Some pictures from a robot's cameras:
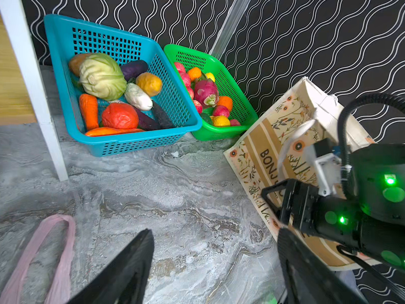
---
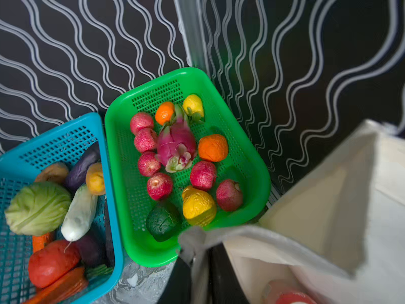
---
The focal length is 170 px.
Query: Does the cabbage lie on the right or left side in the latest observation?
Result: Left
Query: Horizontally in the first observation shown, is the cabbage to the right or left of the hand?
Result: Left
